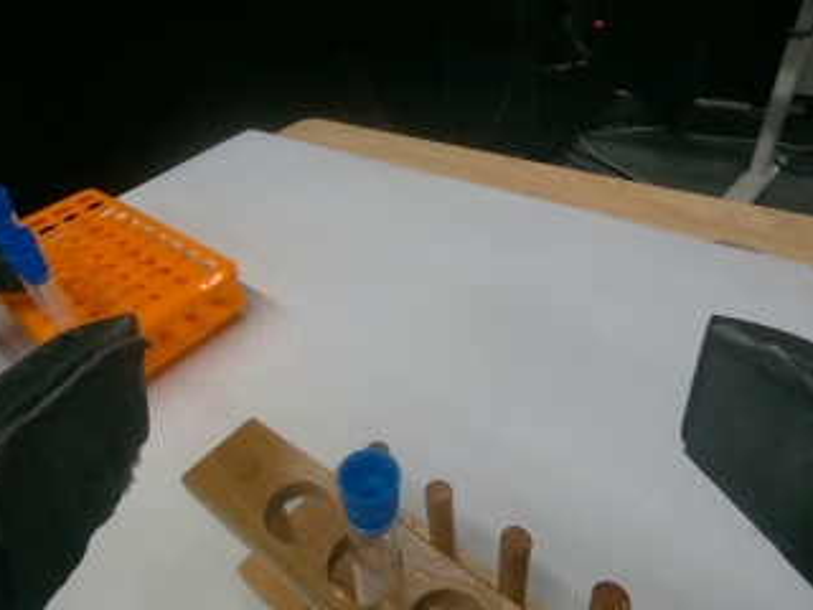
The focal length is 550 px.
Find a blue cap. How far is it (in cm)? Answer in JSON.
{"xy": [367, 476], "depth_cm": 14.4}
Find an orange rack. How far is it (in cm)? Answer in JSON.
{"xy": [130, 268], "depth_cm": 39.5}
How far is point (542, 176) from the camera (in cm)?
53.7
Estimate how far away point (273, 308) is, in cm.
40.9
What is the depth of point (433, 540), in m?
0.205
